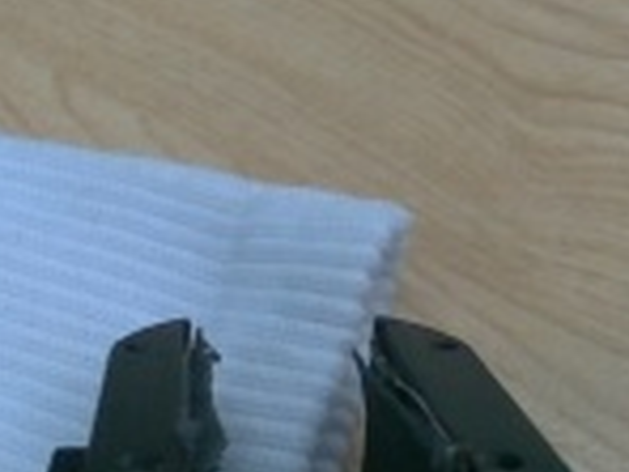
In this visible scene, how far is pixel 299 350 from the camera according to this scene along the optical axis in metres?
0.10

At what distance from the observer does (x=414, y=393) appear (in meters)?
0.08

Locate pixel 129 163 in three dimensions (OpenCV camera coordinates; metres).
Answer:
(-0.026, -0.010, 0.130)

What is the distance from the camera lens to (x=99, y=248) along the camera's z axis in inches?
4.39

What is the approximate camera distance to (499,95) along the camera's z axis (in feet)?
0.48

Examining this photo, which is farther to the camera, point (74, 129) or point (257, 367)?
point (74, 129)

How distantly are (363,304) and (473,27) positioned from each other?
66 millimetres

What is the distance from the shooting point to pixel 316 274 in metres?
0.10

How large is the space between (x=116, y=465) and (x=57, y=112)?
8.4 centimetres

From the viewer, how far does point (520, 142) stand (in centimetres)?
14.1

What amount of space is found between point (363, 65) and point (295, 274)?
52 mm

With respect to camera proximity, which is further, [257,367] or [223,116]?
[223,116]

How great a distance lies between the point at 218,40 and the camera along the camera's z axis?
0.15 meters

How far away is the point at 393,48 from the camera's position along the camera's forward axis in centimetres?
15.0

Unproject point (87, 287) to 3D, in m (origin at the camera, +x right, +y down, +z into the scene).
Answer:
(-0.027, 0.006, 0.108)

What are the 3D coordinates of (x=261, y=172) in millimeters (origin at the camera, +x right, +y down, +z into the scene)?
(-8, -9, 137)

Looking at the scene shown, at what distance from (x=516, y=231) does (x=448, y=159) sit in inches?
0.58

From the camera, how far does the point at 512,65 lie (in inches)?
5.84

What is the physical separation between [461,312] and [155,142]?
5.2 centimetres

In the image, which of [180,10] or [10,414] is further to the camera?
[180,10]
